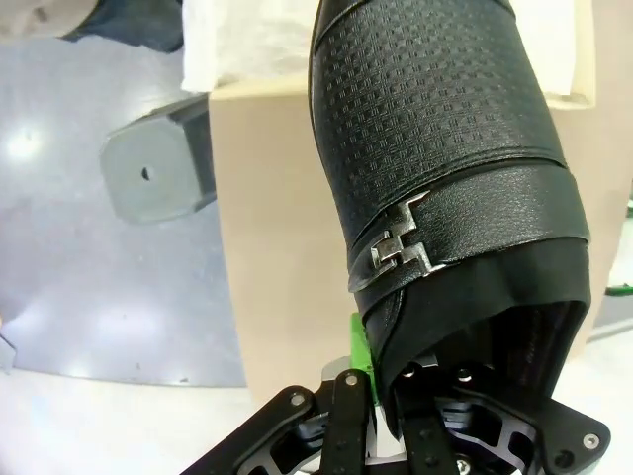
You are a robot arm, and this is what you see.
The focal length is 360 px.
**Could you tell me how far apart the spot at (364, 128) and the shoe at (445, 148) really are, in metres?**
Roughly 0.030 metres in a straight line.

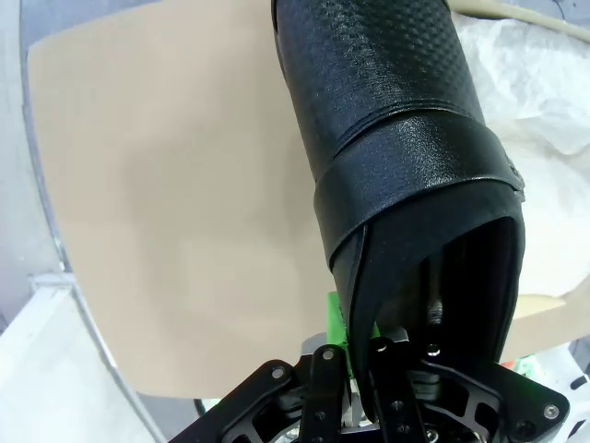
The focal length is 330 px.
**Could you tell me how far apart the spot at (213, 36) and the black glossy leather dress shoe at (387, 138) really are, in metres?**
Roughly 0.292 metres in a straight line.

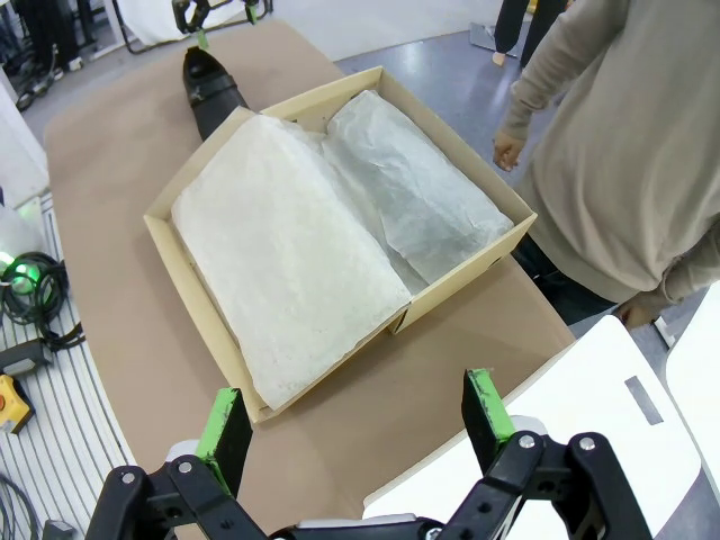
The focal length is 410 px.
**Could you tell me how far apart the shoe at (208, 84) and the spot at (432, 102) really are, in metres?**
Roughly 1.728 metres in a straight line.

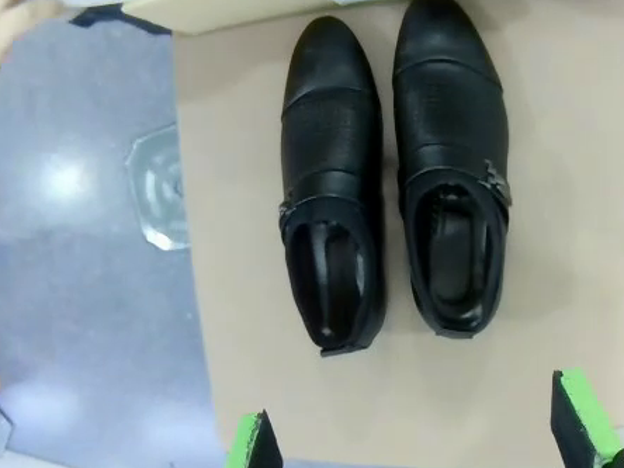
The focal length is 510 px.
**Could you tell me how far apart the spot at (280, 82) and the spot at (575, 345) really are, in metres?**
Roughly 0.360 metres in a straight line.

